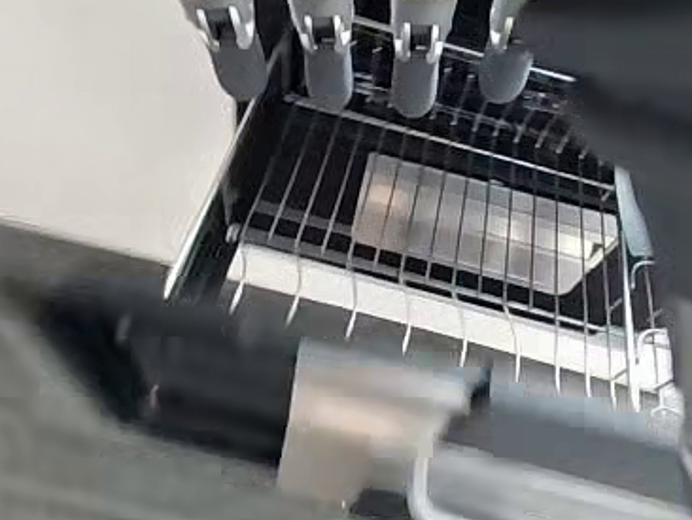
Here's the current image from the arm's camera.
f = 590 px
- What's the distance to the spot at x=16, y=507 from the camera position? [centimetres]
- Roughly 77.9 centimetres from the viewpoint.
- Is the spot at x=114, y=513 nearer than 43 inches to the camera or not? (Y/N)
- Y
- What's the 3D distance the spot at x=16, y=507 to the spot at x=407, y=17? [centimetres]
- Close to 83.0 centimetres.
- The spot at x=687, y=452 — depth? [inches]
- It's 3.2 inches away.
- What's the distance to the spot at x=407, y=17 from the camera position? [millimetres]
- 148 millimetres.
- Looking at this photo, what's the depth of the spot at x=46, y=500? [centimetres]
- About 78.5 centimetres.
